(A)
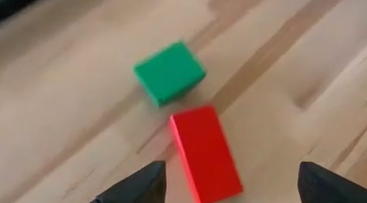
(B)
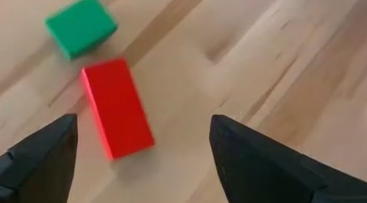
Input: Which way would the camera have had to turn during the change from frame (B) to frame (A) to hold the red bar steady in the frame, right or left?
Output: Right
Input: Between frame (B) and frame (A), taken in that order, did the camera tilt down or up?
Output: Up
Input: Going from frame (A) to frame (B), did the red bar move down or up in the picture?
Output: Up
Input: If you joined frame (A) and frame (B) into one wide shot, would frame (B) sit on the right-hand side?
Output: Yes
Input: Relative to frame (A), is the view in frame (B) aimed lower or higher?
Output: Lower
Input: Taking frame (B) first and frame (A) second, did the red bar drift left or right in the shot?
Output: Right
